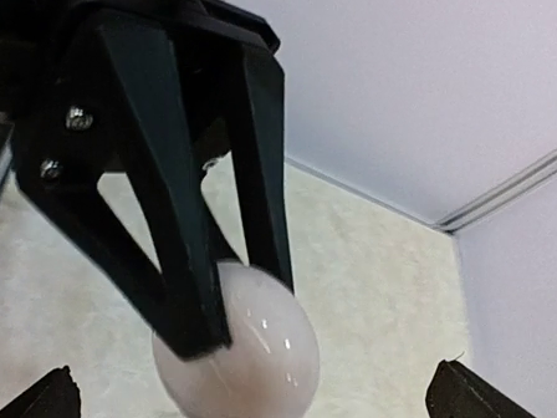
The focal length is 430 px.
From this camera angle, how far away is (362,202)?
25.36 inches

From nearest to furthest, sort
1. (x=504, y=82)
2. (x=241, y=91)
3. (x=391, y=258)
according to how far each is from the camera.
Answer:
1. (x=241, y=91)
2. (x=504, y=82)
3. (x=391, y=258)

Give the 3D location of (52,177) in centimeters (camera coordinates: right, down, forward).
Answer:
(-6.2, -0.8, 10.5)

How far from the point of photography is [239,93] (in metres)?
0.117

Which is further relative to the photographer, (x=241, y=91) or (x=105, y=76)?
(x=241, y=91)

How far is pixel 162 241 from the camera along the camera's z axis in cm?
8.9

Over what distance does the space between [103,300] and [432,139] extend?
490 mm

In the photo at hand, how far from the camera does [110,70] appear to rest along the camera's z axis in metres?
0.080

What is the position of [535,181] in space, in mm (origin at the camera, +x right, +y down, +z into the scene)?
(451, -41, 652)

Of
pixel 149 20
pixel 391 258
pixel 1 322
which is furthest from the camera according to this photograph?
pixel 391 258

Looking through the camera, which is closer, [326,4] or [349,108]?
[326,4]

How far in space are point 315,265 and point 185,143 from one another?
17.78 inches

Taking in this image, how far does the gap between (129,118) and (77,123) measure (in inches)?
0.85

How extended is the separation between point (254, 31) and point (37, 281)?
0.985 feet

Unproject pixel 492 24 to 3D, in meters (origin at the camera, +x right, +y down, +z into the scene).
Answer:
(0.258, -0.212, 0.425)

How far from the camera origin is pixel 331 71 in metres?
0.501

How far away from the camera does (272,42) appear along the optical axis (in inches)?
5.76

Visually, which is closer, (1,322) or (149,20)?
(149,20)

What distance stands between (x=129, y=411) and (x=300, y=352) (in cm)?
30.2

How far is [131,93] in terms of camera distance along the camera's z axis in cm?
8.2

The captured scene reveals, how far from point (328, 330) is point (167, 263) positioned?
1.424ft

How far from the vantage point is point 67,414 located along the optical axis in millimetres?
86

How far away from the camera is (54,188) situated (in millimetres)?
106
